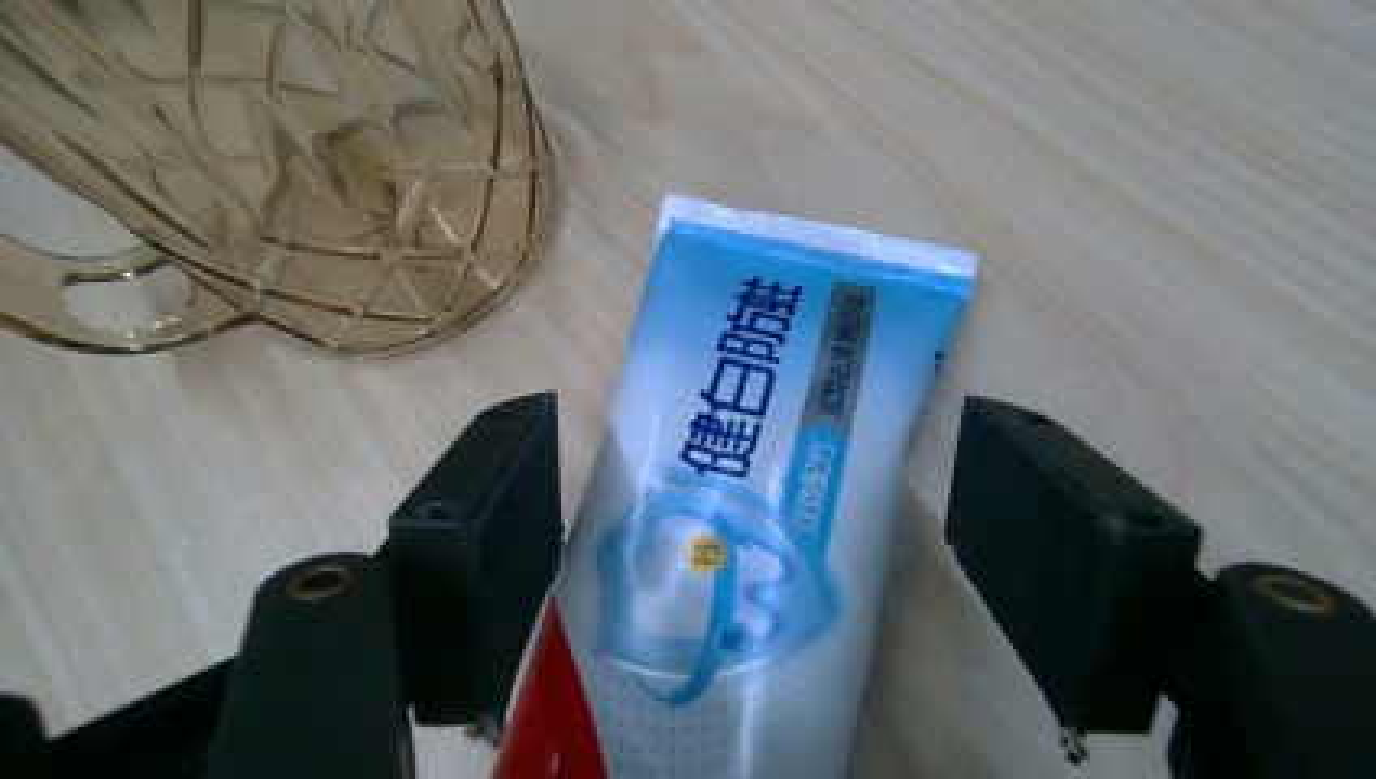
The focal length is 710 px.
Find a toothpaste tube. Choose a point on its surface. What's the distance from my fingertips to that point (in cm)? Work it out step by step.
Where the fingertips would meet: pixel (742, 430), depth ≈ 11.2 cm
Toothpaste tube: pixel (699, 660), depth ≈ 8.9 cm
Forward = object depth − fingertip depth = 8.9 − 11.2 = -2.3 cm
Right of the fingertips ≈ -0.7 cm
Down from the fingertips ≈ 2.8 cm
Straight-line distance = √(forward² + right² + down²) = √((-2.3)² + (-0.7)² + 2.8²) = 3.7 cm
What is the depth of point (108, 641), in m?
0.121
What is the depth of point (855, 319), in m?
0.119
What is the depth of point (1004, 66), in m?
0.156
